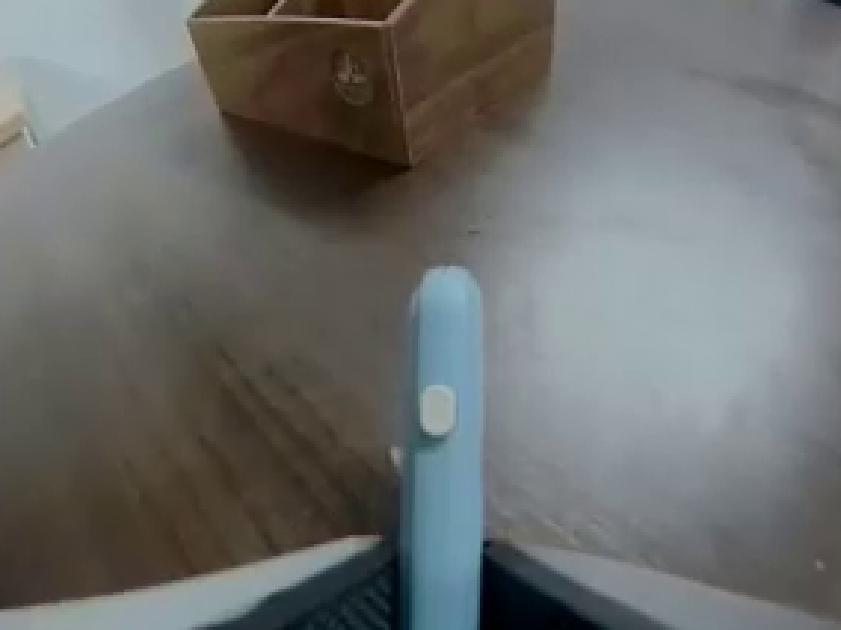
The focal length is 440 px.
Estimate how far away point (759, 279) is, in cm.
16.3
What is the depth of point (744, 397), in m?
0.133
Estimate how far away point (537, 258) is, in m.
0.179
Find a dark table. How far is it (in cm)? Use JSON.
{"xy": [759, 320], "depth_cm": 15.1}
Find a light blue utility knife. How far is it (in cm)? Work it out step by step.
Position in the image: (439, 468)
Edges: (398, 522), (484, 522)
Size in the image = 484 - 398 = 86 px
Physical size ≈ 1.7 cm
Distance from the camera = focal length * physical size / size in the image = 440 * 1.7 / 86 = 8.7 cm
